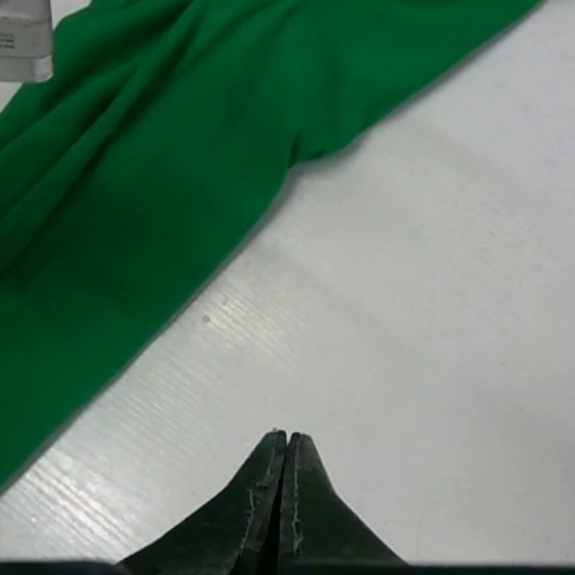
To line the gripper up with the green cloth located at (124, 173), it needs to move 100 millimeters left.
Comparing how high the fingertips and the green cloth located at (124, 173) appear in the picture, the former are lower.
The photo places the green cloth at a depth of 365 millimeters.
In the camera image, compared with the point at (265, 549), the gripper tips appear higher.
